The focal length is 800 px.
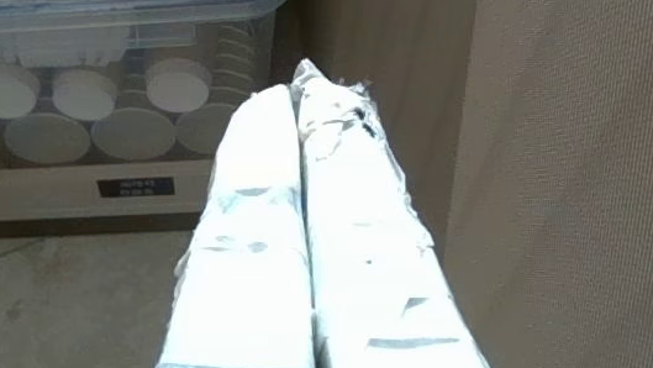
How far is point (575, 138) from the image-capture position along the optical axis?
27.3 cm

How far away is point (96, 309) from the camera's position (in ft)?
2.524

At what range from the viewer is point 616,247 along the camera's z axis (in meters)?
0.260

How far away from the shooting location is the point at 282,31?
75.9cm

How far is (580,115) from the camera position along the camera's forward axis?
0.267m

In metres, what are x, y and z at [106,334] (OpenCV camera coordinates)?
(-0.215, 0.146, 0.756)

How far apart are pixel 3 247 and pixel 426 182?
1.783ft

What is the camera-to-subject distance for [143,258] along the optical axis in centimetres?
80.6

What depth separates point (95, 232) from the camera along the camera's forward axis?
814 mm

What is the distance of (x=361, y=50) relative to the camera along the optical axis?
509mm

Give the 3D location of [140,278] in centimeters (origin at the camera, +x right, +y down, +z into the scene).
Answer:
(-19.1, 9.6, 79.3)

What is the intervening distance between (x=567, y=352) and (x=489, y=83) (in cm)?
10.8

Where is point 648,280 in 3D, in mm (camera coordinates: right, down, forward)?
(93, 28, 247)

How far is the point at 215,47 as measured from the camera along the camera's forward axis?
2.095ft
